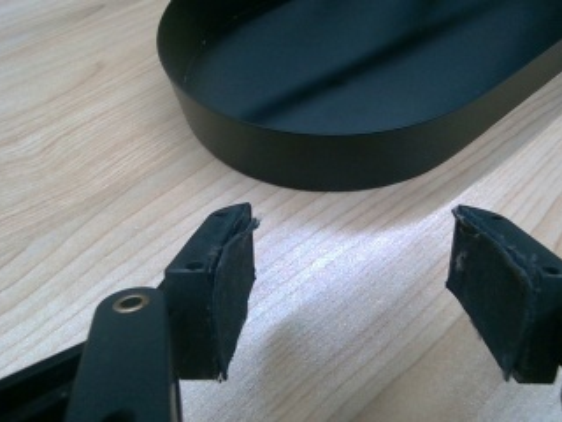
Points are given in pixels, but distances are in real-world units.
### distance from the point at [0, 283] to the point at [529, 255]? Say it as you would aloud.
sixteen centimetres

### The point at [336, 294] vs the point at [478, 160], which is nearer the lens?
the point at [336, 294]

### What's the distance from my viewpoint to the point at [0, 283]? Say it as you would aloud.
fourteen centimetres

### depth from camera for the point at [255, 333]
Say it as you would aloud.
twelve centimetres

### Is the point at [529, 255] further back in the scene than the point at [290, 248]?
no

